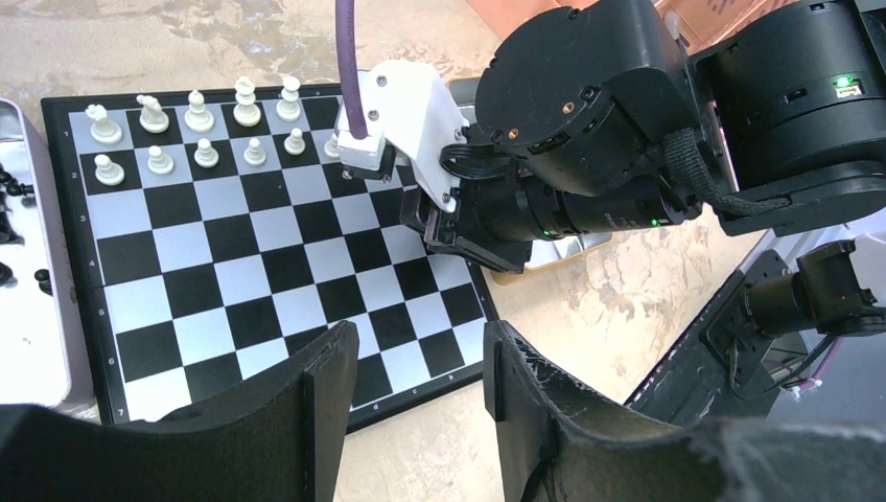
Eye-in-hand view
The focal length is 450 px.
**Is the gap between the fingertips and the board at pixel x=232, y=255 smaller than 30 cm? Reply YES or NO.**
YES.

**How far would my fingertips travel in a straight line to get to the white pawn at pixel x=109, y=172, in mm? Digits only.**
278

